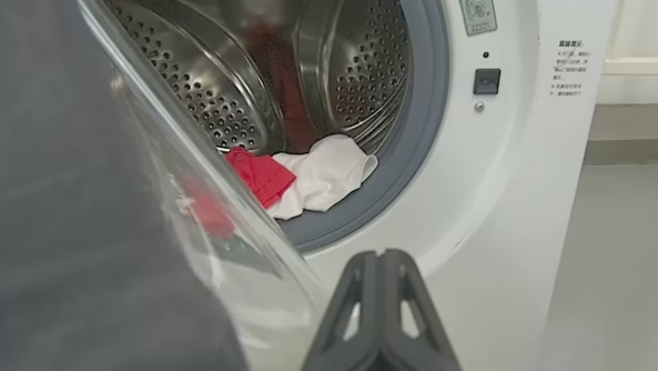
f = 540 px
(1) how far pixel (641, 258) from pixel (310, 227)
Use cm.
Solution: Around 79.6 cm.
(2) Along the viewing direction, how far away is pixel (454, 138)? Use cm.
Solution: 46.2 cm or so.
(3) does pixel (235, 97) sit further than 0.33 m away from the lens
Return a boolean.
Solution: True
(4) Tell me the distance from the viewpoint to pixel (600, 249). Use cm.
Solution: It's 101.6 cm away.
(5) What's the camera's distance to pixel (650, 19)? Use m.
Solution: I'd estimate 1.391 m.
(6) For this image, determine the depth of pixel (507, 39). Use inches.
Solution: Roughly 16.7 in.
